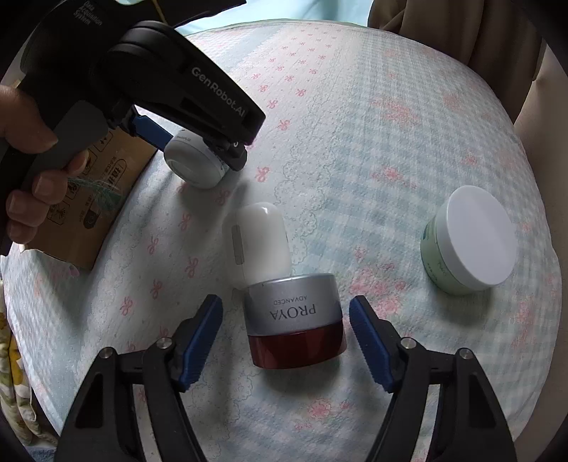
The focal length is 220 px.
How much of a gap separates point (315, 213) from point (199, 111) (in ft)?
0.34

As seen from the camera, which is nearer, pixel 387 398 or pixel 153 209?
pixel 387 398

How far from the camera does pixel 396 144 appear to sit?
0.16 metres

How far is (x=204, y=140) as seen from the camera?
125 mm

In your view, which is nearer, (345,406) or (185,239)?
(345,406)

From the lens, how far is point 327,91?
0.20m

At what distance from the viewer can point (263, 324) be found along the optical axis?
93 millimetres

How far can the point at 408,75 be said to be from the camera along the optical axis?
8.10 inches

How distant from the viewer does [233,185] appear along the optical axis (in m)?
0.17

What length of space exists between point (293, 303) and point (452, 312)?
0.388 feet

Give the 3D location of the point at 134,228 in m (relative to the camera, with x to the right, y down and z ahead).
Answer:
(-0.145, -0.013, 0.175)

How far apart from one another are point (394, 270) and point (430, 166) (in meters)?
0.10

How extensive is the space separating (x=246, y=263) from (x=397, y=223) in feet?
0.35

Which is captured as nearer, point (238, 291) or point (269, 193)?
point (238, 291)

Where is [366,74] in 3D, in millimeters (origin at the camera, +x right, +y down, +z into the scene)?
(111, -224, 209)

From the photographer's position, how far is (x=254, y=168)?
6.86 inches

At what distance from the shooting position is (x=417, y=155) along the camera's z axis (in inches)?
6.21

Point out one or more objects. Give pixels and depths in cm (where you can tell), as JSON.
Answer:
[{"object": "silver lid", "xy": [294, 320], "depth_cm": 8.9}, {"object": "white rounded bottle", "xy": [261, 242], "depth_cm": 13.4}, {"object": "white lid", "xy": [468, 242], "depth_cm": 9.1}, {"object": "brown cushion", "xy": [461, 32]}]
